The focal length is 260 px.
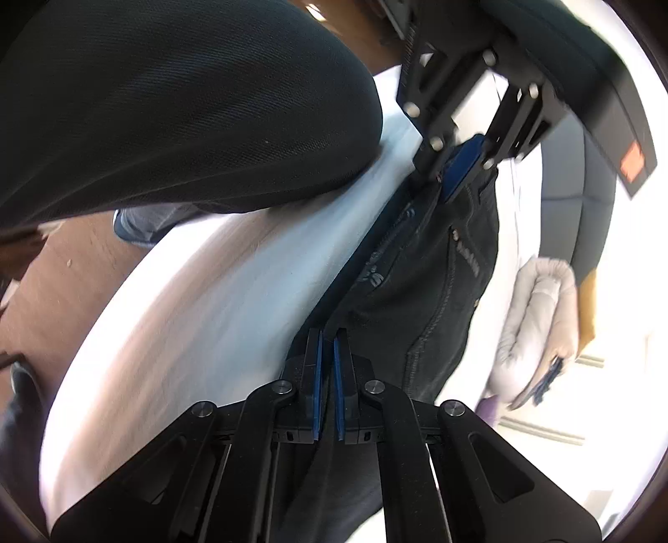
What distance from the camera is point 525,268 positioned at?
1082 mm

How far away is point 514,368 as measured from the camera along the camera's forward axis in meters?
0.862

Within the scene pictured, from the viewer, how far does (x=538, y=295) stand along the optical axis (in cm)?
95.7
